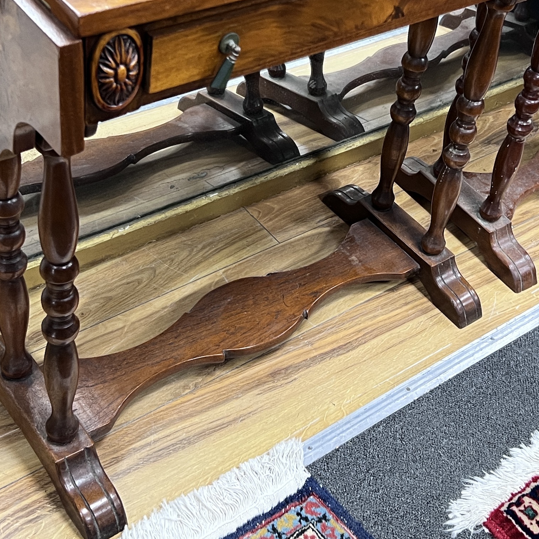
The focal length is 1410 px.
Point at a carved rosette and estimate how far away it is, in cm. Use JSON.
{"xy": [116, 69], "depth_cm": 127.5}
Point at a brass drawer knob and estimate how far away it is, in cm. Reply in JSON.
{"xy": [227, 64], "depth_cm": 135.2}
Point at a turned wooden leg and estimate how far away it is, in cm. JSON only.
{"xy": [59, 294], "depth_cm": 146.8}
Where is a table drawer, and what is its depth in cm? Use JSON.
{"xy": [353, 8], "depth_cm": 143.2}
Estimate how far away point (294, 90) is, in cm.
214.0
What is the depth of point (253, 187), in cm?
209.5
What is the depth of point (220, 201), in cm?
206.0
